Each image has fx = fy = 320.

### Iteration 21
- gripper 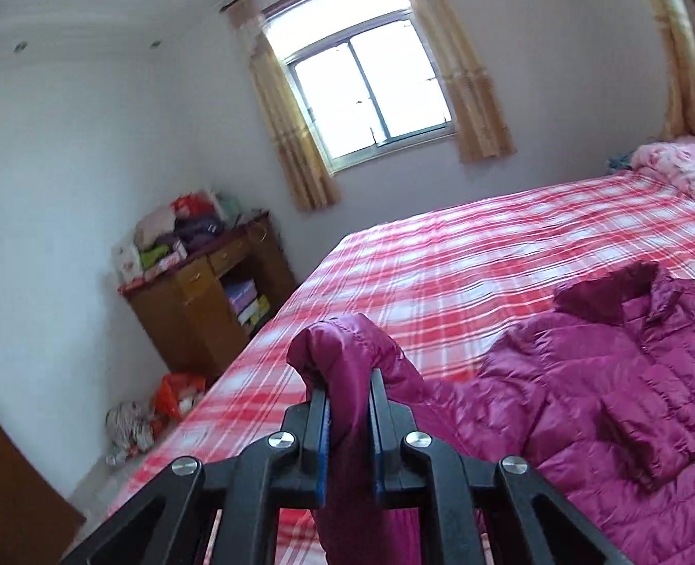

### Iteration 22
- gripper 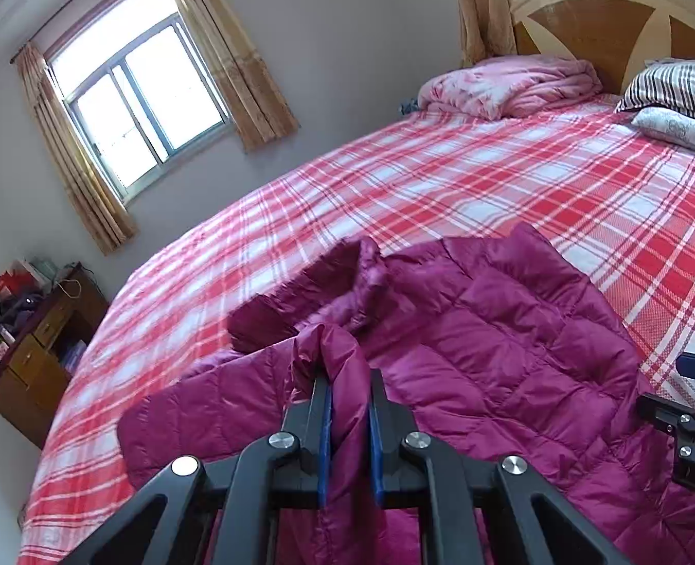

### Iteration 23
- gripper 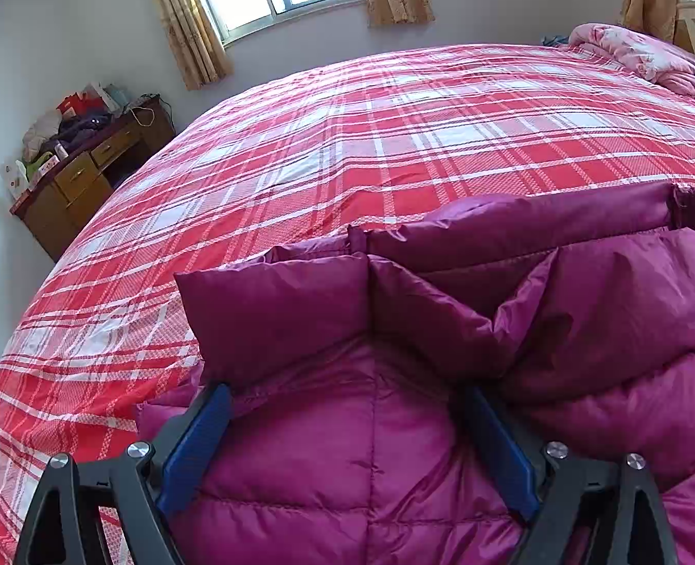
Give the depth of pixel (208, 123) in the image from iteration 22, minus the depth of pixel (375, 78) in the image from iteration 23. 1.21 m
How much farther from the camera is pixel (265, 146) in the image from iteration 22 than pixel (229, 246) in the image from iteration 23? 1.62 m
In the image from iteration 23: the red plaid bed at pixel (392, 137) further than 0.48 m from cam no
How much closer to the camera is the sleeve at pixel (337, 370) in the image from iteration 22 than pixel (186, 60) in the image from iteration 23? 1.37 m
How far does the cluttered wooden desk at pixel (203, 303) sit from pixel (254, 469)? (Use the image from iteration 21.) 1.79 m
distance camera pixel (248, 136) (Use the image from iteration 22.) 1.74 m
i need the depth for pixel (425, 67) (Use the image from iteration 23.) 0.59 m
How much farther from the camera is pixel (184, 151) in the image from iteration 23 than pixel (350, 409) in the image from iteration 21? 0.46 m
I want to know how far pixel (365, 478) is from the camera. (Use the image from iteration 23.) 0.08 m
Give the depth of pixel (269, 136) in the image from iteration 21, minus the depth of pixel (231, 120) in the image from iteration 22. 0.48 m
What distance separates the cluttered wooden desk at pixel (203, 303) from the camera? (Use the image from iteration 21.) 1.67 m
